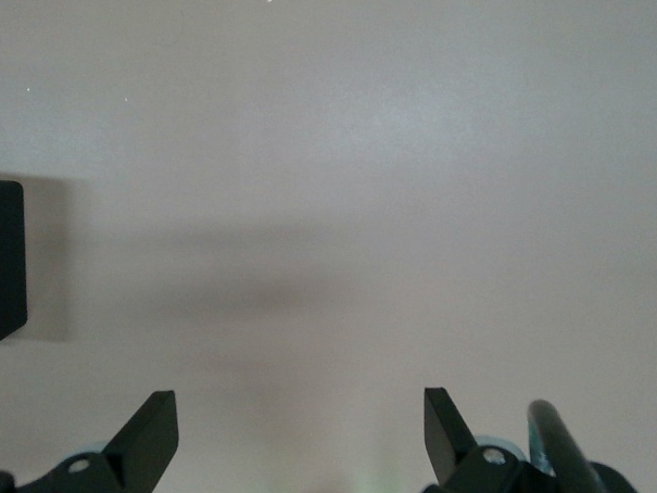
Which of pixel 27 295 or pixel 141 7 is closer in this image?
pixel 141 7

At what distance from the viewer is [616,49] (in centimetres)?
56.4

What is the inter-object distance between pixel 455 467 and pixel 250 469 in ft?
2.230

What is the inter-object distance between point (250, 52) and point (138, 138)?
20.2 cm

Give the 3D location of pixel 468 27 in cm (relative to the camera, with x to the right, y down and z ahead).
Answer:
(19.0, -29.7, 56.4)

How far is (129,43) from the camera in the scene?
577 mm

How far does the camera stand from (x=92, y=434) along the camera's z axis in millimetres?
694

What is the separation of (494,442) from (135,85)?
0.750 metres

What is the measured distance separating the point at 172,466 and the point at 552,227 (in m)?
0.716

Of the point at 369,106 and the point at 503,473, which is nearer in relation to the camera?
the point at 503,473

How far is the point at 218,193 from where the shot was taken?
0.614 metres

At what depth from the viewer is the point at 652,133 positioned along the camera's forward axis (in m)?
0.583

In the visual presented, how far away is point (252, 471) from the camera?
0.700 meters

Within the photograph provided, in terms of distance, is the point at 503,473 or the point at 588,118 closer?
the point at 503,473

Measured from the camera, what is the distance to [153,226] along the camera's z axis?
0.625m

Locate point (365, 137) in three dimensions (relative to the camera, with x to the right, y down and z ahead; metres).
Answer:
(0.052, -0.155, 0.594)

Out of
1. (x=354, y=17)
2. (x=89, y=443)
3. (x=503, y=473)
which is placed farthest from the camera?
(x=89, y=443)

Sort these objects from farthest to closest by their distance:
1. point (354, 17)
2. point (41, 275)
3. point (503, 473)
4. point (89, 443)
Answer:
point (89, 443) > point (41, 275) > point (354, 17) > point (503, 473)

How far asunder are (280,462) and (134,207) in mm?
470

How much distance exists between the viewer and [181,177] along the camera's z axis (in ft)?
2.004

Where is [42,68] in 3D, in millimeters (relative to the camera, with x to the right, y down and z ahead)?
(-404, -251, 586)

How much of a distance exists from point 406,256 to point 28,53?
61.0cm

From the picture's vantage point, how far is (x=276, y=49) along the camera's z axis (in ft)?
1.885
